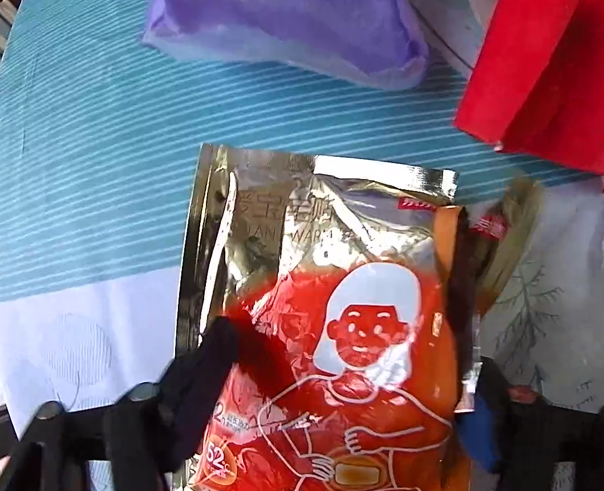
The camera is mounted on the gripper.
Input: Which is farther away in this picture, the orange-and-silver foil wrapper near (x=324, y=304) or the bench near (x=102, y=134)? Return JSON.
Output: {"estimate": "bench"}
Input: Which is farther away in this picture, the spot at (x=162, y=426) or the spot at (x=571, y=252)? Return JSON.
Output: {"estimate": "spot at (x=571, y=252)"}
Input: Which is farther away in this picture, the spot at (x=540, y=241) or the spot at (x=425, y=57)? Return JSON.
Output: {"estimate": "spot at (x=540, y=241)"}
Input: Estimate the distance between the camera and the spot at (x=288, y=125). In millimetres, please. Return JSON.
Output: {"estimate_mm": 119}
